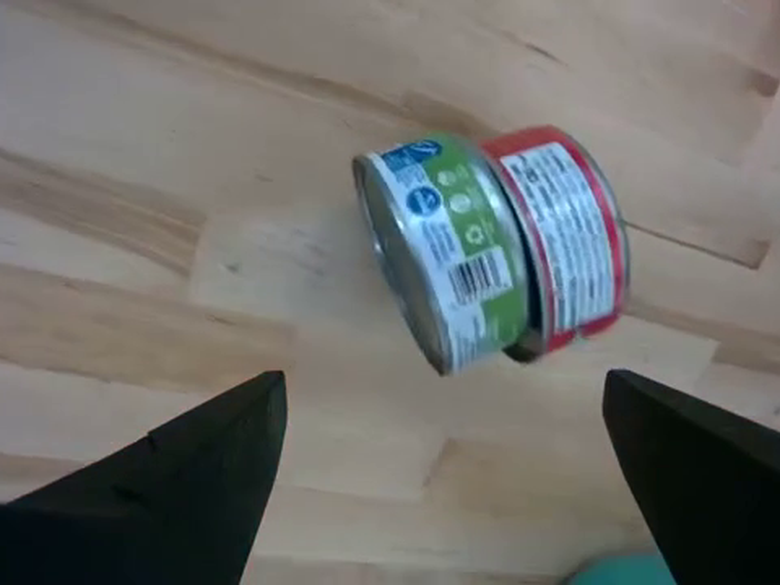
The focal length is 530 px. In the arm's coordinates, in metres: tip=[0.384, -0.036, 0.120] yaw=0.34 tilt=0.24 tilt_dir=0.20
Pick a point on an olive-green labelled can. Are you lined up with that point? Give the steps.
Olive-green labelled can: at (437, 212)
Where the gripper would land: (354, 231)
Offset right in the picture ≈ 0.015 m
Offset up in the picture ≈ 0.024 m
Picture right, in the arm's axes = (cos(yaw), sin(yaw)) = (cos(0.34), sin(0.34)) = (0.943, 0.333)
Picture up, in the arm's axes = (-sin(yaw), cos(yaw)) = (-0.333, 0.943)
Move = offset right × picture right + offset up × picture up = 0.015 × (0.943, 0.333) + 0.024 × (-0.333, 0.943) = (0.006, 0.028) m
Target = tip + move = (0.384, -0.036) + (0.006, 0.028) = (0.390, -0.008) m
Distance to move = √(0.006² + 0.028²) = 0.029 m
Lined up (within 0.02 m)? 0.029 ≥ 0.02, so no
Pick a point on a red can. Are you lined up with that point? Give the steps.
Red can: at (553, 181)
Where the gripper would land: (354, 231)
Offset right in the picture ≈ 0.055 m
Offset up in the picture ≈ 0.030 m
Picture right, in the arm's axes = (cos(yaw), sin(yaw)) = (cos(0.34), sin(0.34)) = (0.943, 0.333)
Picture up, in the arm's axes = (-sin(yaw), cos(yaw)) = (-0.333, 0.943)
Move = offset right × picture right + offset up × picture up = 0.055 × (0.943, 0.333) + 0.030 × (-0.333, 0.943) = (0.042, 0.047) m
Target = tip + move = (0.384, -0.036) + (0.042, 0.047) = (0.426, 0.011) m
Distance to move = √(0.042² + 0.047²) = 0.063 m
Lined up (within 0.02 m)? 0.063 ≥ 0.02, so no
